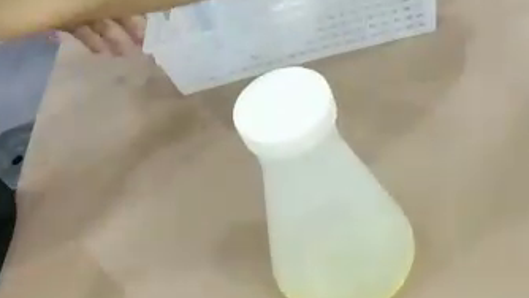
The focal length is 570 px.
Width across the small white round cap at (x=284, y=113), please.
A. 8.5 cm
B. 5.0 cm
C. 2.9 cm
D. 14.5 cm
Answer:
B
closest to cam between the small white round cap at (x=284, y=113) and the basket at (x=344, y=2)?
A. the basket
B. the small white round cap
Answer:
B
